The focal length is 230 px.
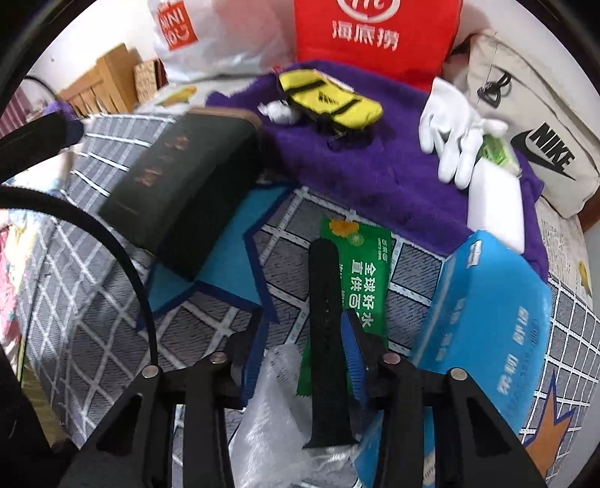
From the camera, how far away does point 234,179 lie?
0.505 ft

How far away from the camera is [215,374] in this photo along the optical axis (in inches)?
2.69

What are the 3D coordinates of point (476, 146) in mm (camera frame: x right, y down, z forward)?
(167, -106, 161)

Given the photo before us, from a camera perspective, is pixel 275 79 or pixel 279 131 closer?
pixel 279 131

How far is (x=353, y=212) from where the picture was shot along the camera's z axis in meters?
0.177

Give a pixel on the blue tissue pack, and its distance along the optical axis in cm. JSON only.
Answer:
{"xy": [488, 319], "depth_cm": 8.7}

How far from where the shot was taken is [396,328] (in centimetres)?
14.3

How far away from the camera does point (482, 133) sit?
0.527ft

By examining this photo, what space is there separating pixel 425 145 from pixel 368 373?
22.9cm

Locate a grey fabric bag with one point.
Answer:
[533,124]

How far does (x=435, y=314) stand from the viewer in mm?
126

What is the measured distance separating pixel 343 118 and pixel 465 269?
163 millimetres

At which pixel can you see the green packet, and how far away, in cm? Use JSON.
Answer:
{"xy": [366, 278], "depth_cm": 15.3}

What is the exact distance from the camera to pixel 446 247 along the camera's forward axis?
14.8 cm

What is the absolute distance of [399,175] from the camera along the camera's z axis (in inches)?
7.45

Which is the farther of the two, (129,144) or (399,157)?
(129,144)

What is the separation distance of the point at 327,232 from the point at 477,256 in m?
0.105

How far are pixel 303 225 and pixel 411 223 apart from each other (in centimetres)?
8.0

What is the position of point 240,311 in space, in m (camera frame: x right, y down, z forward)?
(-0.043, 0.037, 0.146)

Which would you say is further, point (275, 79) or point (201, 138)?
point (275, 79)
